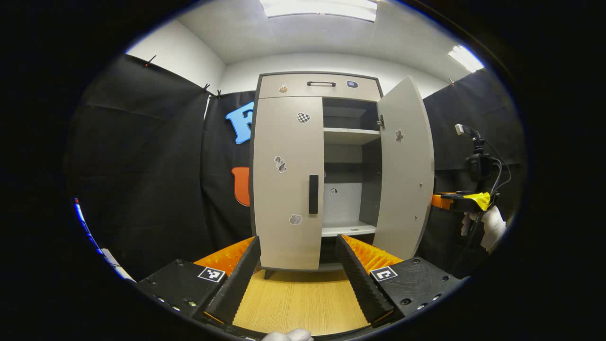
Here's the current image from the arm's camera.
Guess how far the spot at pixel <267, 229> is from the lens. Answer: 17.6 inches from the camera.
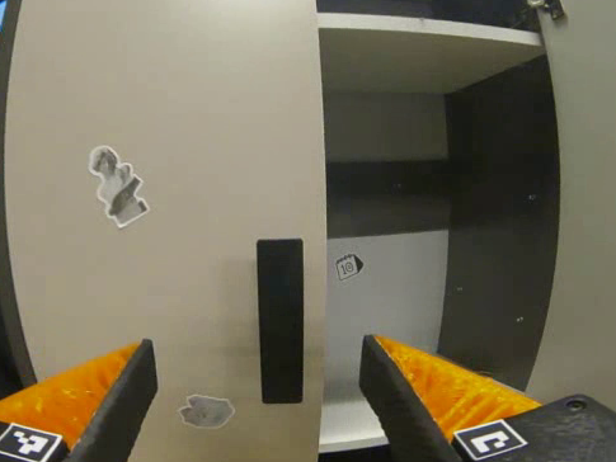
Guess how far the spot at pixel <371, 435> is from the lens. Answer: 12.5 inches from the camera.
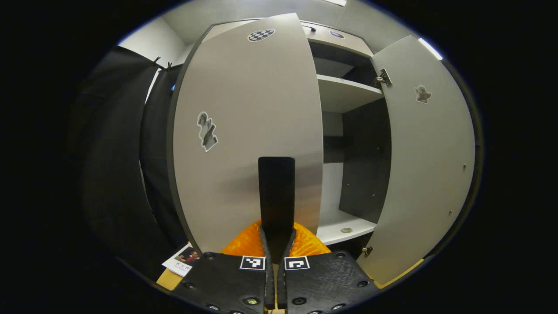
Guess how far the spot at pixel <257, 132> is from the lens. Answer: 6.7 inches from the camera.
